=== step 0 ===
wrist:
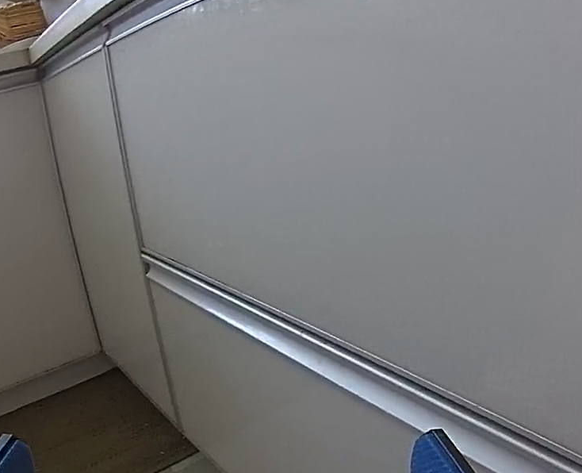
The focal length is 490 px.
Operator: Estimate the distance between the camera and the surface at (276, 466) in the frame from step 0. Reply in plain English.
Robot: From the look of it, the surface at (276, 466) in the frame from step 0 is 20.5 inches from the camera.
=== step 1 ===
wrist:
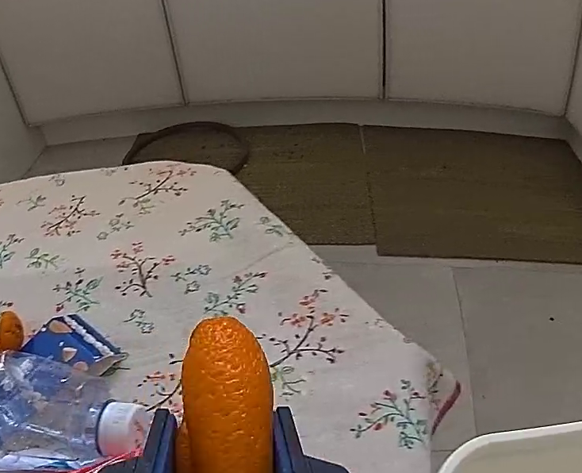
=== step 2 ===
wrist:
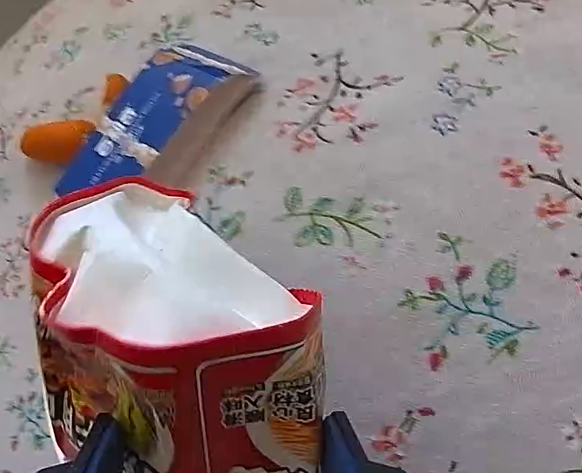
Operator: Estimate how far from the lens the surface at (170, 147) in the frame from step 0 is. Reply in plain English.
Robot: From the lens, the surface at (170, 147) in the frame from step 0 is about 20.3 inches away.
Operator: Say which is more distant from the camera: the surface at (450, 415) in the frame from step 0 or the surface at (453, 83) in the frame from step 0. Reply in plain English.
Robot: From the camera's viewpoint, the farther of the surface at (450, 415) in the frame from step 0 and the surface at (453, 83) in the frame from step 0 is the surface at (450, 415) in the frame from step 0.
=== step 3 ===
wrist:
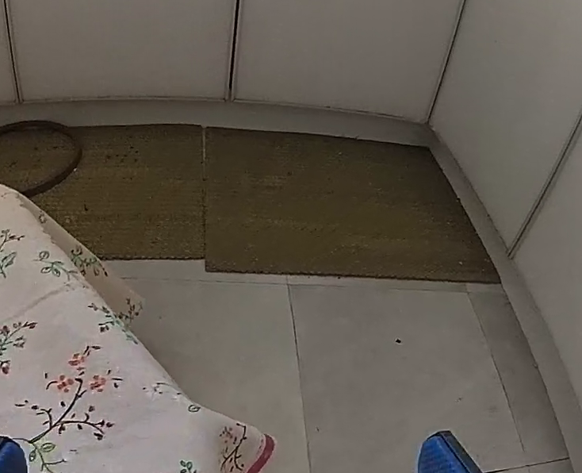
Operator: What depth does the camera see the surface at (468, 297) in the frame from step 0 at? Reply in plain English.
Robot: The surface at (468, 297) in the frame from step 0 is at a depth of 11.0 inches.
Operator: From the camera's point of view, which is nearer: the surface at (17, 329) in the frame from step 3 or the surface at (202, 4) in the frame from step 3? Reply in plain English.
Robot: Depth-wise, of the surface at (17, 329) in the frame from step 3 and the surface at (202, 4) in the frame from step 3, the nearer is the surface at (17, 329) in the frame from step 3.
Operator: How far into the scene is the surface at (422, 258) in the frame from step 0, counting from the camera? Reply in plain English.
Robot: The z-distance from the camera to the surface at (422, 258) in the frame from step 0 is 11.8 inches.
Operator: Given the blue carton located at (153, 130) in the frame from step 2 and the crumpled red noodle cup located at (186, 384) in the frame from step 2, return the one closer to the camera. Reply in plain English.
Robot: Weighing the blue carton located at (153, 130) in the frame from step 2 against the crumpled red noodle cup located at (186, 384) in the frame from step 2 for camera distance, the nearer is the crumpled red noodle cup.
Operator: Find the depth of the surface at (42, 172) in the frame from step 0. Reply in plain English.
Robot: Seen from the camera, the surface at (42, 172) in the frame from step 0 lies at a depth of 34.9 inches.
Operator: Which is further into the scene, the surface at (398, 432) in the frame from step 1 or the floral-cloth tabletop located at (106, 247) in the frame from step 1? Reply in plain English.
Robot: Comparing how far the surface at (398, 432) in the frame from step 1 and the floral-cloth tabletop located at (106, 247) in the frame from step 1 are from the camera, the farther is the floral-cloth tabletop located at (106, 247) in the frame from step 1.
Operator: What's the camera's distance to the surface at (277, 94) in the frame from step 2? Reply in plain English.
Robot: Relative to the camera, the surface at (277, 94) in the frame from step 2 sits at a depth of 8.3 inches.
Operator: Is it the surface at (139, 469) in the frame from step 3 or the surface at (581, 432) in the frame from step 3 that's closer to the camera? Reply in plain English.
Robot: The nearer to the camera, of the surface at (139, 469) in the frame from step 3 and the surface at (581, 432) in the frame from step 3, is the surface at (139, 469) in the frame from step 3.
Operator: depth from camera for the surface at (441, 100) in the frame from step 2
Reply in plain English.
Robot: The photo places the surface at (441, 100) in the frame from step 2 at a depth of 6.8 inches.
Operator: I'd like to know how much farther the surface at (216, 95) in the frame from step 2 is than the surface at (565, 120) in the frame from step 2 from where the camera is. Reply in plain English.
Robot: Relative to the surface at (565, 120) in the frame from step 2, the surface at (216, 95) in the frame from step 2 is further back by 2.3 inches.
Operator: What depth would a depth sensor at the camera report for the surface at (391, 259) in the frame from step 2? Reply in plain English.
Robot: The surface at (391, 259) in the frame from step 2 has a depth from the camera of 6.1 inches.
